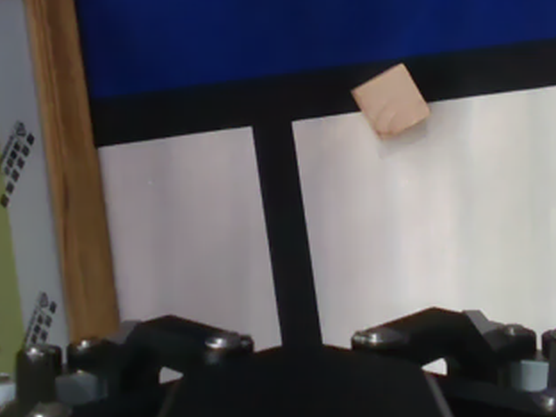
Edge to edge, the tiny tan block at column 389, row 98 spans 0.029 m.
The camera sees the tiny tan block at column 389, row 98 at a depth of 0.403 m.
